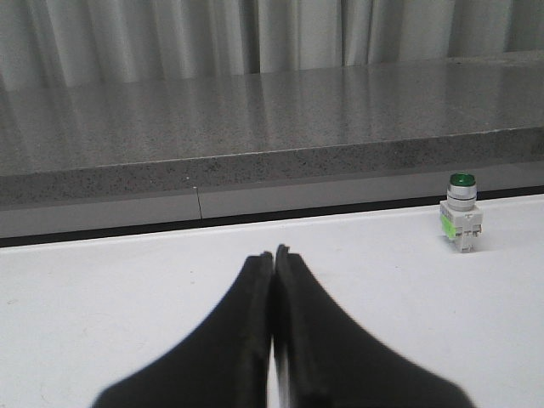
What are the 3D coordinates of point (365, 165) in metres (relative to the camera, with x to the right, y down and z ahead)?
(0.116, -0.025, 0.519)

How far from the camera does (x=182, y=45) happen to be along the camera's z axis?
107.1 cm

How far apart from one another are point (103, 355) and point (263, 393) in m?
0.330

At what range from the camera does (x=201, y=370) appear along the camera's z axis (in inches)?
2.56

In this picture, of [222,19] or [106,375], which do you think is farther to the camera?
[222,19]

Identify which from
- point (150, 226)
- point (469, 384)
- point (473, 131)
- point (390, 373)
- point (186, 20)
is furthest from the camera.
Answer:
point (186, 20)

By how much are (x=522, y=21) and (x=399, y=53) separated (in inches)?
13.50

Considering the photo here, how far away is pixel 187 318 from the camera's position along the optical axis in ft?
1.276

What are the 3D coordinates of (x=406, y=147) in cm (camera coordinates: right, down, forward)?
(16.4, -4.6, 51.3)

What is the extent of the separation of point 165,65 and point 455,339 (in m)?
0.997

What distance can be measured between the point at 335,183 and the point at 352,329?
46.8cm

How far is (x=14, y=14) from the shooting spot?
1.035m

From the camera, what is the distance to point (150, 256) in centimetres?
49.1

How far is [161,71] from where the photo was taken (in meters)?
1.140

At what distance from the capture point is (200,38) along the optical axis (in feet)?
3.561

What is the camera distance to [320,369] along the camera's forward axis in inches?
2.54

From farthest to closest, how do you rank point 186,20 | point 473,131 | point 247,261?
point 186,20
point 473,131
point 247,261

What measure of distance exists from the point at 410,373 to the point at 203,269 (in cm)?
41.1

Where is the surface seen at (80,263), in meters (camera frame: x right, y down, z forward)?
(-0.224, 0.091, 0.488)

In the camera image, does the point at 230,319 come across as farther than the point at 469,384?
No

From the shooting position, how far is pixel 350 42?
1.086m

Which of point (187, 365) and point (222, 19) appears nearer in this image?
point (187, 365)
